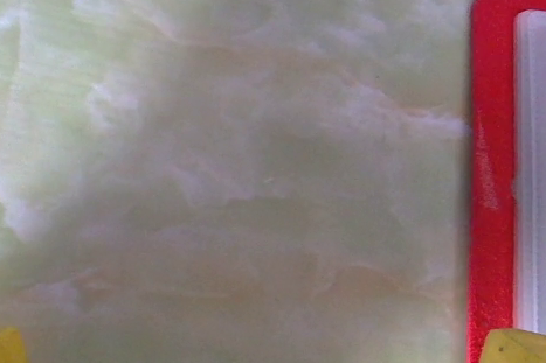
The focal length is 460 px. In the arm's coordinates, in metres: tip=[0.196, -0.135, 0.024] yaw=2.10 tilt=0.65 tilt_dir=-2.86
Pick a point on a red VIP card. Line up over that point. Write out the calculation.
Red VIP card: at (497, 8)
Going straight down, the gripper lands at: (241, 312)
Error right in the image ≈ 0.068 m
Error up in the image ≈ 0.079 m
Image right, in the arm's axes = (cos(yaw), sin(yaw)) = (cos(2.10), sin(2.10)) = (-0.505, 0.863)
Image up, in the arm's axes = (-sin(yaw), cos(yaw)) = (-0.863, -0.505)
Move = error right × image right + error up × image up = 0.068 × (-0.505, 0.863) + 0.079 × (-0.863, -0.505) = (-0.103, 0.019) m
New position = tip + move = (0.196, -0.135) + (-0.103, 0.019) = (0.093, -0.116) m
Length of the move = √((-0.103)² + 0.019²) = 0.105 m
Lined up to begin with (within 0.02 m)? 0.105 ≥ 0.02, so no
